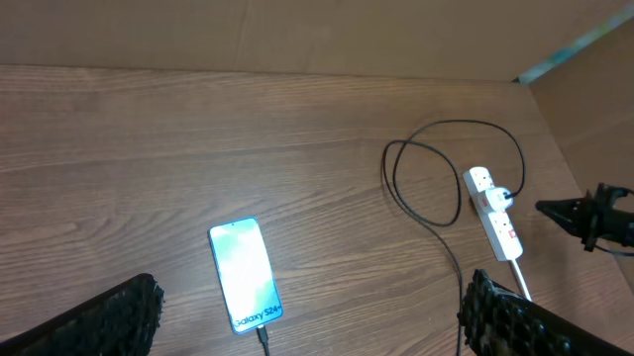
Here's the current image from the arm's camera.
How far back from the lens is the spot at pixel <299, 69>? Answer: The distance from the camera to the spot at pixel <299, 69> is 65.8 centimetres.
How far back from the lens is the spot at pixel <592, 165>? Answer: The distance from the camera to the spot at pixel <592, 165> is 86.2 centimetres.
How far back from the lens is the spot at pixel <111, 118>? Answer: The distance from the camera to the spot at pixel <111, 118> is 49.8 centimetres.
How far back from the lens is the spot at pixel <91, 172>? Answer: The distance from the camera to the spot at pixel <91, 172> is 46.1 centimetres.
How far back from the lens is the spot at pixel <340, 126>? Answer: The distance from the camera to the spot at pixel <340, 126> is 65.7 centimetres.
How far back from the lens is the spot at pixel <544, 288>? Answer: The distance from the camera to the spot at pixel <544, 288> is 70.1 centimetres.
